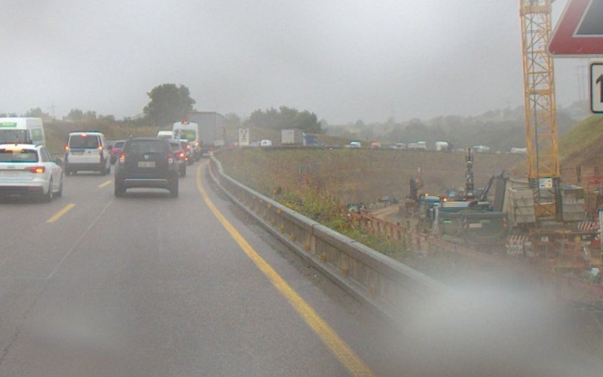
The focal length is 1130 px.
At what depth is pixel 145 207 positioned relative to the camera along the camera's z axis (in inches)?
1042

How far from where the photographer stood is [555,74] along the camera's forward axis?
7.68 m

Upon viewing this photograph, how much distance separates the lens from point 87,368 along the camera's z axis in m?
7.85

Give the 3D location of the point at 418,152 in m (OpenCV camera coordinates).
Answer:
(0.77, -0.23, 7.67)

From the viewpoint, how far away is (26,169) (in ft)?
88.1

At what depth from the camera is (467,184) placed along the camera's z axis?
7.71 m

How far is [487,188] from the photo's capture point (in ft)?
24.9

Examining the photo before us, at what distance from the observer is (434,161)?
7.65 m

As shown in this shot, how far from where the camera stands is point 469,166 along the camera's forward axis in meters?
7.70

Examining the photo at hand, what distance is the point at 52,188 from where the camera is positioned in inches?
1066
